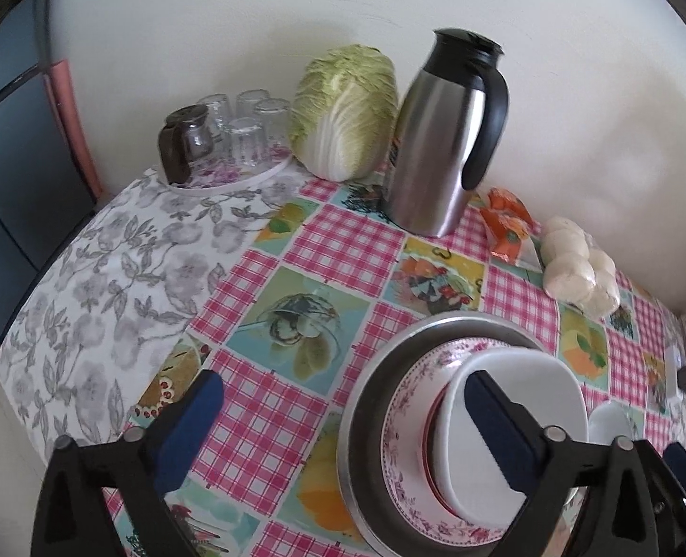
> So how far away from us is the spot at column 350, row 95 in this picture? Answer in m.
Approximately 0.299 metres
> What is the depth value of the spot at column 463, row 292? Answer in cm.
Approximately 33.3 centimetres
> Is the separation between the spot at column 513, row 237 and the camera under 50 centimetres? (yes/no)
Yes
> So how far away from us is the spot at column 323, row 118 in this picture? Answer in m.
Approximately 0.329 metres
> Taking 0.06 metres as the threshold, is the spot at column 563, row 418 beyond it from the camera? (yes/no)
Yes
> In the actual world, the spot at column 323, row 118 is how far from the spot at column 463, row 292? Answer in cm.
Approximately 27.8 centimetres
